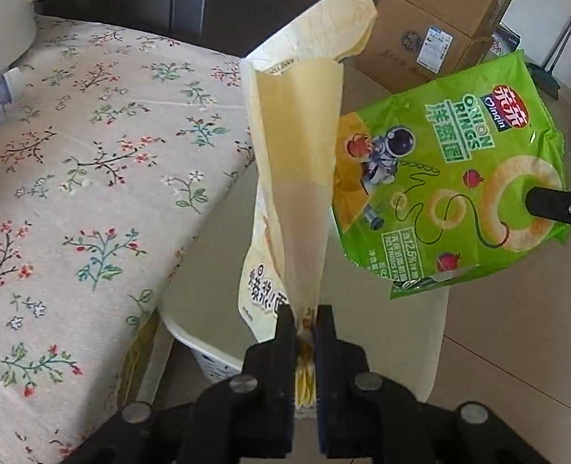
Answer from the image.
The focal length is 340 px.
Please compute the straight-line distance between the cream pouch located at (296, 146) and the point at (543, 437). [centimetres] 75.2 cm
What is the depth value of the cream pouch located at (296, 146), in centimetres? 9.2 cm
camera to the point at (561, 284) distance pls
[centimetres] 68.1 cm
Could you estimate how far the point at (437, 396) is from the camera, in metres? 0.479 m
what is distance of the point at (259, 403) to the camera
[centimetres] 7.4 cm
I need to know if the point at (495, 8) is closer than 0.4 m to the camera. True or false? false
